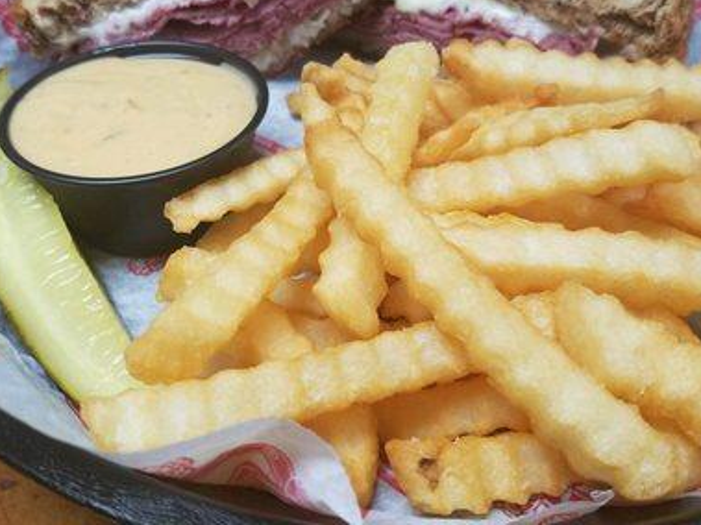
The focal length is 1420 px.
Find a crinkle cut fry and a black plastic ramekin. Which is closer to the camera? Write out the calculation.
Crinkle cut fry: pixel (500, 337), depth ≈ 25.2 cm
Black plastic ramekin: pixel (143, 193), depth ≈ 31.9 cm
Depths: 25.2 < 31.9
Closer: crinkle cut fry
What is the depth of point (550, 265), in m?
0.265
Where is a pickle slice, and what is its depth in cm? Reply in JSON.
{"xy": [37, 261], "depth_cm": 31.4}
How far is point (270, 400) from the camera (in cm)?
25.5
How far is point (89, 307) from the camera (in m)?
0.305
